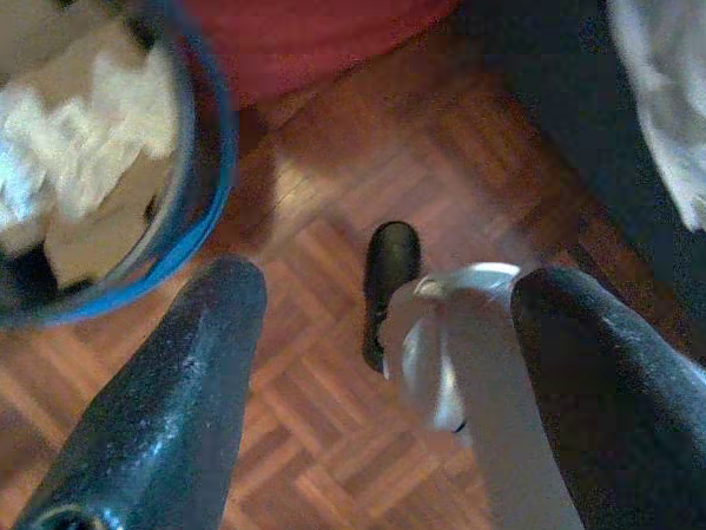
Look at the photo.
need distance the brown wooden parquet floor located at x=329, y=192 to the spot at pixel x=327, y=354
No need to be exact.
0.22 metres
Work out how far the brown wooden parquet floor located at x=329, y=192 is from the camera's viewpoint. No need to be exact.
0.63 metres
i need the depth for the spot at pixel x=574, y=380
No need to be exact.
0.08 metres
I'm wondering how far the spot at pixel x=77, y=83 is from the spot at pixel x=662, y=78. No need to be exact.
0.52 metres
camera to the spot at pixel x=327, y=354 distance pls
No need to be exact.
0.65 metres
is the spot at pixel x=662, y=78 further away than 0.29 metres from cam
Yep
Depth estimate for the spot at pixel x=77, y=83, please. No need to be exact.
0.45 metres
